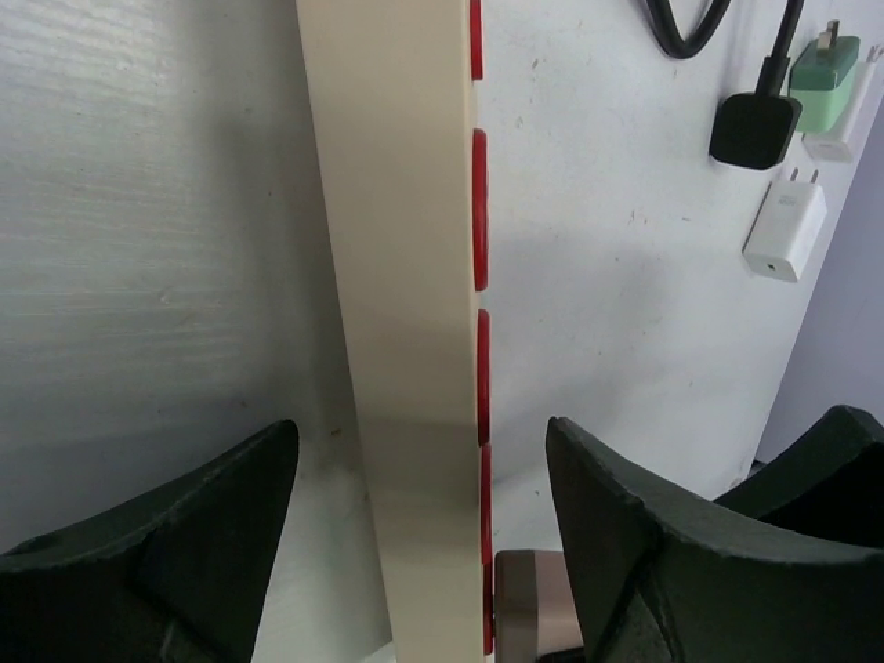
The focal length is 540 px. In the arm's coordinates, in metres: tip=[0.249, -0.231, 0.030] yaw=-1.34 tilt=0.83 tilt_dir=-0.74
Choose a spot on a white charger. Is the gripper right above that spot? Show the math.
White charger: at (778, 249)
Where the gripper would land: (421, 424)
Error right in the image ~ 0.317 m
Error up in the image ~ -0.005 m (measured in the arm's xy plane; from this camera angle, the point appears above the landing spot)
Image right, in the arm's axes = (cos(yaw), sin(yaw)) = (cos(-1.34), sin(-1.34)) = (0.229, -0.973)
Image up, in the arm's axes = (-sin(yaw), cos(yaw)) = (0.973, 0.229)
Move = error right * image right + error up * image up = 0.317 * (0.229, -0.973) + (-0.005) * (0.973, 0.229) = (0.068, -0.310) m
Target = tip + move = (0.249, -0.231) + (0.068, -0.310) = (0.317, -0.541) m
Distance to move = sqrt(0.068**2 + (-0.310)**2) = 0.317 m
Lined up (within 0.02 m)? 0.317 >= 0.02, so no
